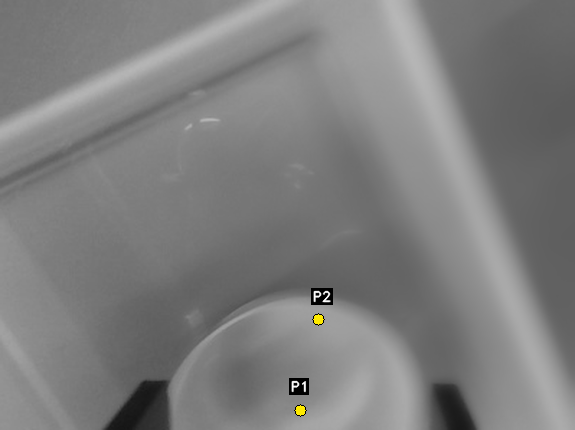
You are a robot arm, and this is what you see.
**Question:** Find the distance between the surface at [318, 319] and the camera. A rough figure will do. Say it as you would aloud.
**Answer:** Thirty-two centimetres

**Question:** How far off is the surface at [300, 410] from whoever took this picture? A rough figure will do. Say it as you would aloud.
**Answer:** Thirty-three centimetres

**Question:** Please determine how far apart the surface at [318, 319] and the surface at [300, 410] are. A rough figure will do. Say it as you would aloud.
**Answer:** Six centimetres

